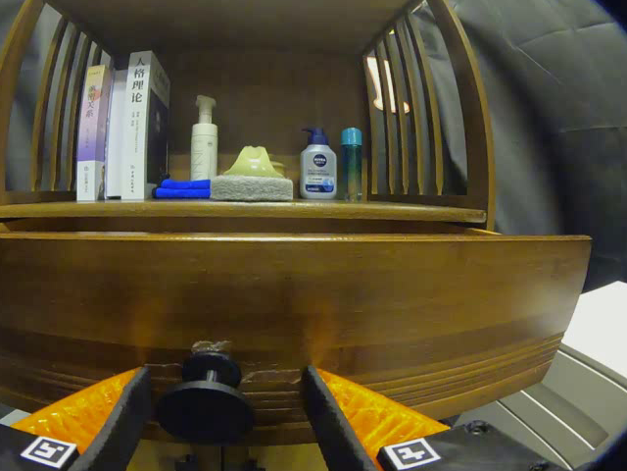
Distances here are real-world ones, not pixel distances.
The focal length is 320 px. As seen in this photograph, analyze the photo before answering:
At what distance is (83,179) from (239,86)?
1.236 ft

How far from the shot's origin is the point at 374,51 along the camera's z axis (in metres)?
0.540

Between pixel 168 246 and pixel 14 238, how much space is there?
0.082 metres

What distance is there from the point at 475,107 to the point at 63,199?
1.821ft

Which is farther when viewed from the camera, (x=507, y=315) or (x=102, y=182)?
(x=102, y=182)

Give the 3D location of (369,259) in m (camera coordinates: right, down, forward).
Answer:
(0.026, 0.012, 0.143)

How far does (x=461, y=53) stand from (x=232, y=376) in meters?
0.415

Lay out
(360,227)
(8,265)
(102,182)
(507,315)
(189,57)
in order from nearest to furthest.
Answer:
(8,265)
(507,315)
(360,227)
(102,182)
(189,57)

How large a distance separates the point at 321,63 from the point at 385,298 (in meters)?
0.640

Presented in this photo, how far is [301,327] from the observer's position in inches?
5.54

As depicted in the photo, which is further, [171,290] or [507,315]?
[507,315]

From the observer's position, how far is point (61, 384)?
117 millimetres

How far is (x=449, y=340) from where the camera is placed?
163 mm

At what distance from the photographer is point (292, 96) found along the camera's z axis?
596 millimetres

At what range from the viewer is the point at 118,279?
0.390 ft

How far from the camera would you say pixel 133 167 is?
0.381 metres

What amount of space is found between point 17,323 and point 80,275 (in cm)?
5.9

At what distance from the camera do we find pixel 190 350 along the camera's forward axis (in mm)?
131

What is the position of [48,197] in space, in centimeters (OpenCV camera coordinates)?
(-35.1, -6.5, 32.3)

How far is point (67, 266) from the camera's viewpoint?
11.2 centimetres

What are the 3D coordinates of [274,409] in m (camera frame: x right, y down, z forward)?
(-0.015, 0.103, 0.143)

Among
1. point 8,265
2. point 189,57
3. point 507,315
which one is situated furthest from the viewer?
point 189,57

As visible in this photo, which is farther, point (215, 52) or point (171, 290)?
point (215, 52)
